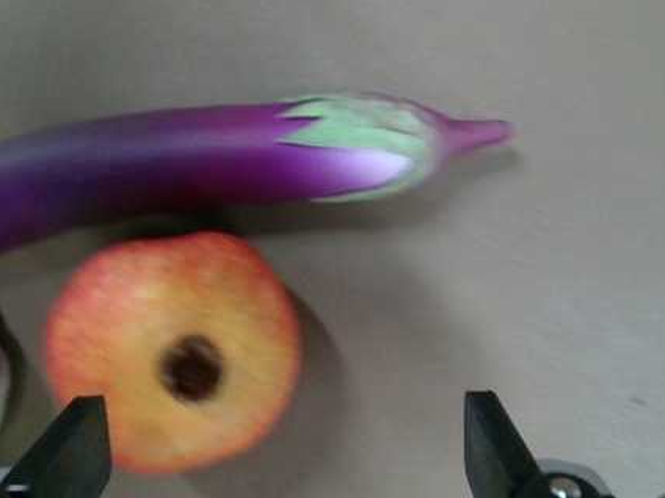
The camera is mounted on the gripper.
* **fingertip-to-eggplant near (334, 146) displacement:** 0.014 metres right / 0.073 metres up / 0.048 metres forward.
